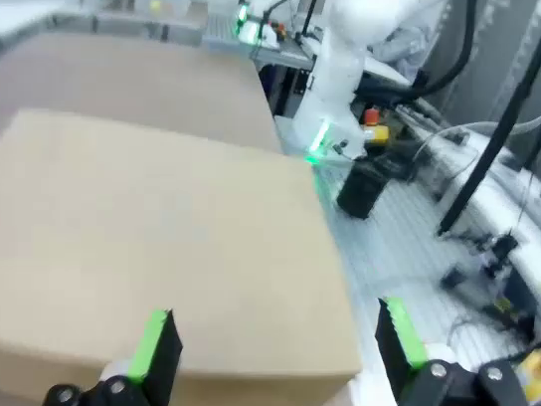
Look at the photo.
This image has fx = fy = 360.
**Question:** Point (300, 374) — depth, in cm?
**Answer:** Around 16.0 centimeters

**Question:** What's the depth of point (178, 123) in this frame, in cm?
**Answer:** Around 50.2 centimeters

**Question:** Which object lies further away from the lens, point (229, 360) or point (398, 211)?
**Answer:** Point (398, 211)

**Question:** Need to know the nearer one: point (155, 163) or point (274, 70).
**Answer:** Point (155, 163)

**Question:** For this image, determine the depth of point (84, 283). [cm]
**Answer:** Around 16.0 centimeters

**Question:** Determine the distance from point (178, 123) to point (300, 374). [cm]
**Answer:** Around 42.1 centimeters

